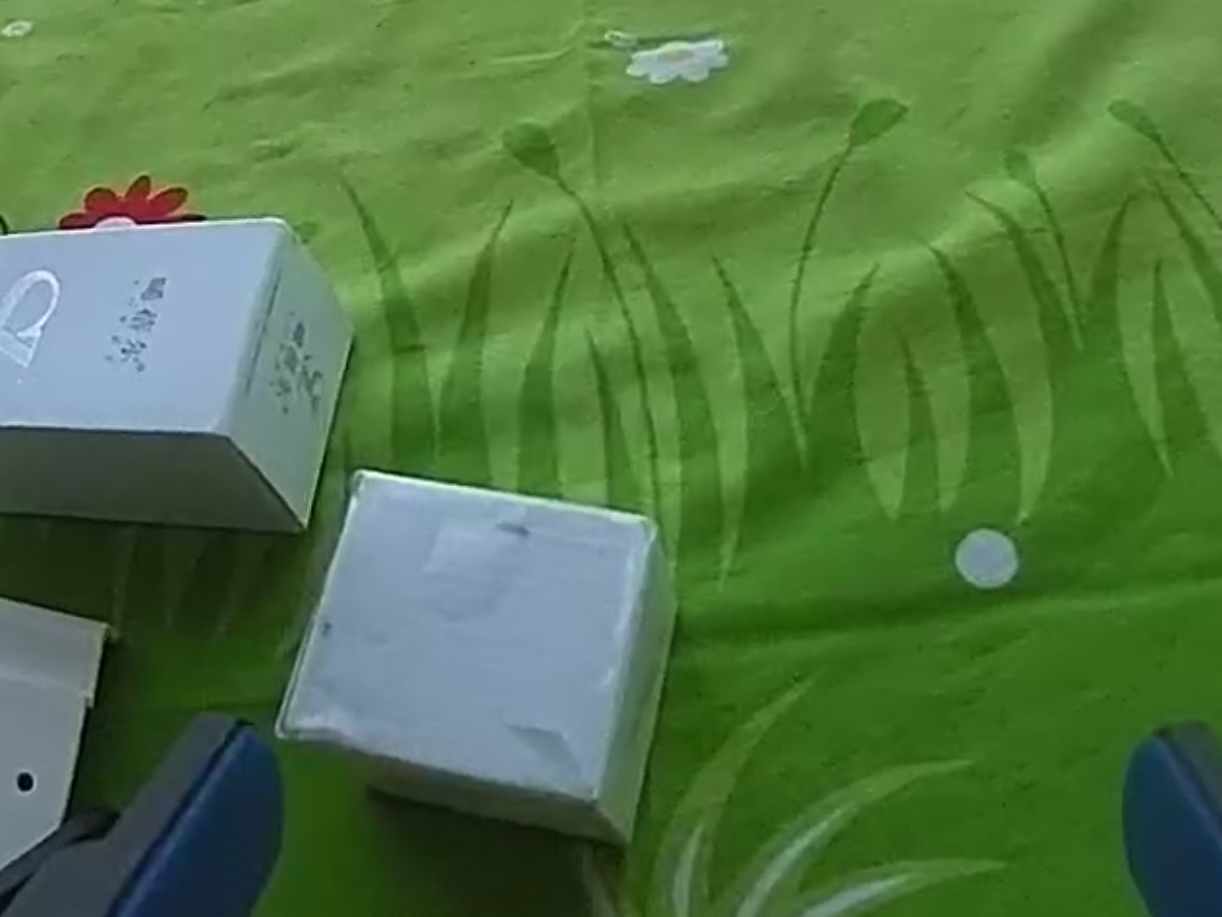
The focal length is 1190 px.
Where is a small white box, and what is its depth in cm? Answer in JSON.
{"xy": [478, 664], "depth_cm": 14.9}
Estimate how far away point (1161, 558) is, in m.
0.184
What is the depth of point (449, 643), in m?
0.150
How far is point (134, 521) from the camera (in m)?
0.199
